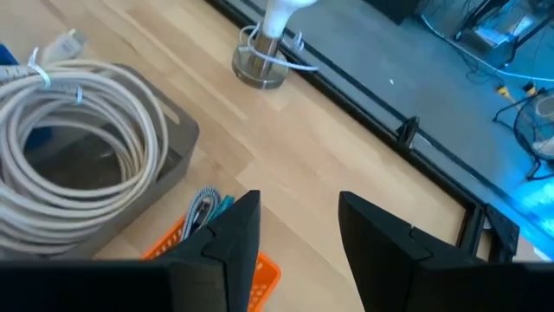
| the spot at 67,136 distance from lens | 0.34 metres |
| the spot at 71,163 distance from lens | 0.33 metres |
| the spot at 100,183 distance from lens | 0.33 metres |
| the spot at 105,218 distance from lens | 0.26 metres |
| the spot at 492,150 distance from lens | 2.01 metres |
| the spot at 479,210 distance from lens | 0.46 metres |
| estimated depth of the spot at 121,46 | 0.44 metres |
